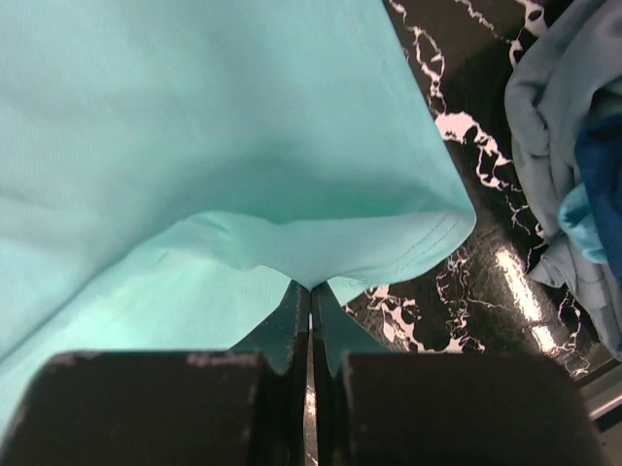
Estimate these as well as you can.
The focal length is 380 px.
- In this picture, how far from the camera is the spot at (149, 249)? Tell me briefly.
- The spot at (149, 249) sits 18.6cm from the camera.
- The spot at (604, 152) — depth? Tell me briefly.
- The spot at (604, 152) appears at a camera distance of 15.0cm.
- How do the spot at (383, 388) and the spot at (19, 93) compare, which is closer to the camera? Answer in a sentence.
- From the camera's viewpoint, the closer of the spot at (383, 388) and the spot at (19, 93) is the spot at (383, 388).
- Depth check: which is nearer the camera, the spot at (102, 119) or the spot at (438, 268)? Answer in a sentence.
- Of the spot at (102, 119) and the spot at (438, 268), the shallower in depth is the spot at (102, 119).
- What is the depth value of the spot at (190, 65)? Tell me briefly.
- Measured from the camera, the spot at (190, 65) is 16.5cm away.
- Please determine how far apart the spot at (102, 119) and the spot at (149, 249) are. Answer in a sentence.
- Measured point to point, the spot at (102, 119) and the spot at (149, 249) are 6.2cm apart.
